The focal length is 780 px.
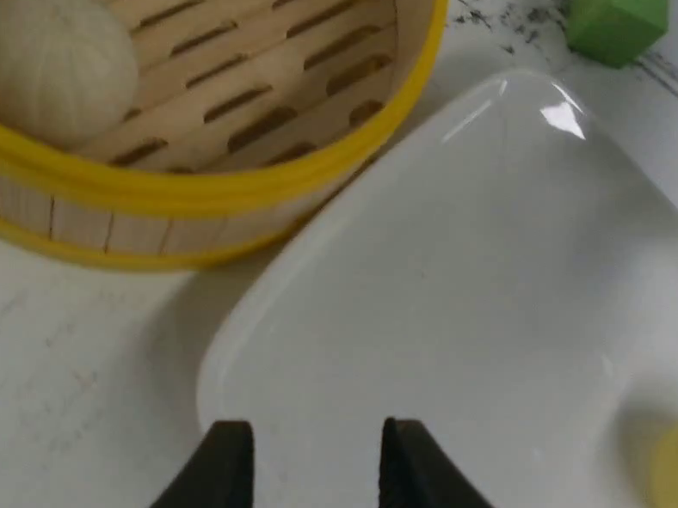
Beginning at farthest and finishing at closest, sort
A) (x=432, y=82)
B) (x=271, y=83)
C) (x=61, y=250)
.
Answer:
(x=432, y=82) > (x=271, y=83) > (x=61, y=250)

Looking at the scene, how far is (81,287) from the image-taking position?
0.278m

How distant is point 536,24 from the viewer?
40.8 centimetres

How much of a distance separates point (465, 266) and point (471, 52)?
116mm

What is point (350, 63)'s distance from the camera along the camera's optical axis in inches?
12.36

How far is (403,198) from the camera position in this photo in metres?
0.336

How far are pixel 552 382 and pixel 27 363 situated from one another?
8.20 inches

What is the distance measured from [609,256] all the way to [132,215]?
0.739 feet

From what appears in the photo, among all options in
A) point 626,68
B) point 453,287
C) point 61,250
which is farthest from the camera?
point 626,68

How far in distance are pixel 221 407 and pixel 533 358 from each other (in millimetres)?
135

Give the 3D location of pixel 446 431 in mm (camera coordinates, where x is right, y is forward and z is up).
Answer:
(42, 305, -69)

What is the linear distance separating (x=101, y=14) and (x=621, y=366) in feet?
0.835

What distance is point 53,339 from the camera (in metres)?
0.268

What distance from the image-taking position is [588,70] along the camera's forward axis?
41.0cm

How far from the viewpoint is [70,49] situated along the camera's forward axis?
0.799 feet

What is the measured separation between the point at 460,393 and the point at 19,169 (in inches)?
7.32

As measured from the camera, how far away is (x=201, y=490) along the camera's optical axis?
0.091 meters

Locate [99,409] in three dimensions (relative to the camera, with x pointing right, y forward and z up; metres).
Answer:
(-0.084, 0.266, -0.054)

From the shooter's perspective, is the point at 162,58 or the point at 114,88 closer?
the point at 114,88

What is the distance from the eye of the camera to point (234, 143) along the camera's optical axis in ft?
0.938

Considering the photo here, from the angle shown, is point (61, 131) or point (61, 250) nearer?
point (61, 131)

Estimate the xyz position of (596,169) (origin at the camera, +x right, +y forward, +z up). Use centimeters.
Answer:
(12.1, 37.8, 4.0)
